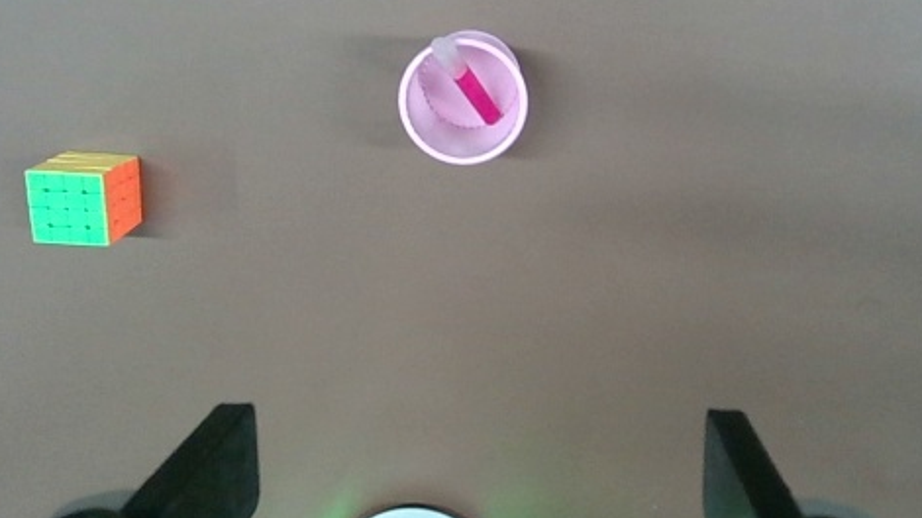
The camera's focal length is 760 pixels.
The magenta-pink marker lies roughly 16.2in from the fingertips.
